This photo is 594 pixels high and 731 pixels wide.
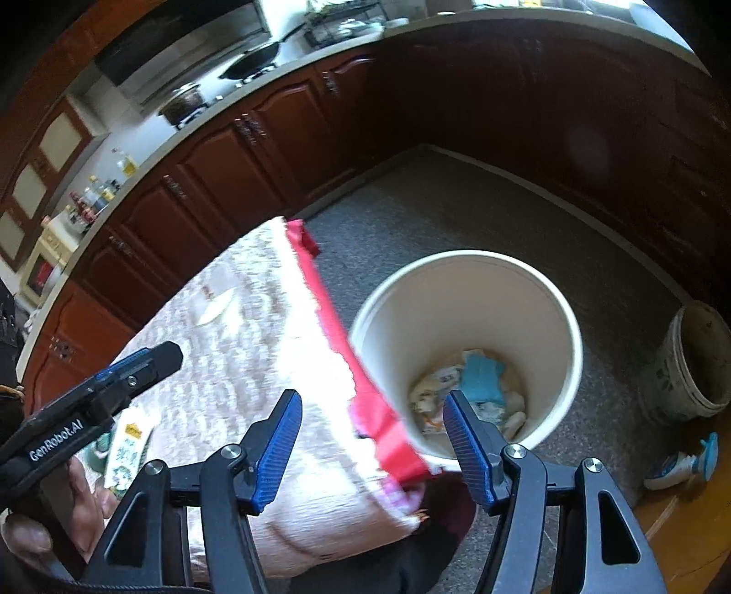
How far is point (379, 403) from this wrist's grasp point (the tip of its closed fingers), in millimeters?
97

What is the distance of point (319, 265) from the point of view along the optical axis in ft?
3.94

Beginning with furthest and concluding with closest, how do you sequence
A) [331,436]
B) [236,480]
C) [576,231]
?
[576,231]
[331,436]
[236,480]

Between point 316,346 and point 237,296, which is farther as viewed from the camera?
point 237,296

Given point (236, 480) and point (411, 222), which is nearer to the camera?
point (236, 480)

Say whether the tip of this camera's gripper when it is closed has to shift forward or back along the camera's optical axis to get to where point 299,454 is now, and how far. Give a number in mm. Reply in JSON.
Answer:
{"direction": "forward", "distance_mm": 30}

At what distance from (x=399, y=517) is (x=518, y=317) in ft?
1.10

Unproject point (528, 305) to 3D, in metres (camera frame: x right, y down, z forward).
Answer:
(0.216, -0.027, 0.336)

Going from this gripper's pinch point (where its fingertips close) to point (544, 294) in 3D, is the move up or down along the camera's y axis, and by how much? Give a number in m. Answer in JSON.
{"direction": "up", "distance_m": 0.074}

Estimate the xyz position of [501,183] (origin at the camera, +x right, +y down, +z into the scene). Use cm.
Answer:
(61.2, -64.8, 107.4)

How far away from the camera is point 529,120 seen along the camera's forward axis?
2.280 ft

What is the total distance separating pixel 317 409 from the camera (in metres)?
0.18

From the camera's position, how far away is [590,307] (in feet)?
2.19

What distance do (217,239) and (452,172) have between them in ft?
4.05

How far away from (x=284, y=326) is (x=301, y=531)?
0.607 feet

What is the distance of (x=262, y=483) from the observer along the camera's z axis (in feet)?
0.22

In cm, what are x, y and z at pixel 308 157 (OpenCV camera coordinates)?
(-29.3, -82.4, 119.0)

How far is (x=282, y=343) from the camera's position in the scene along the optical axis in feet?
0.82

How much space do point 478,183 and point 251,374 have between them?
1.29 metres

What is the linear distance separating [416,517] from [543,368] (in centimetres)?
29.9

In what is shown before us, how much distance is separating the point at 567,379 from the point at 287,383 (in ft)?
0.89

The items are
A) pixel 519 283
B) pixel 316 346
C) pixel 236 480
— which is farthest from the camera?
pixel 519 283

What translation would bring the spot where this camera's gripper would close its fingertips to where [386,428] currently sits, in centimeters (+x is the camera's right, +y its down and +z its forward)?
(1.1, 3.3, 5.2)

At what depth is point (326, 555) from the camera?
132 mm

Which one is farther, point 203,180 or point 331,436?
point 203,180

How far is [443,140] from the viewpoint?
123.6 cm

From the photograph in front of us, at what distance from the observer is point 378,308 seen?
37.0cm
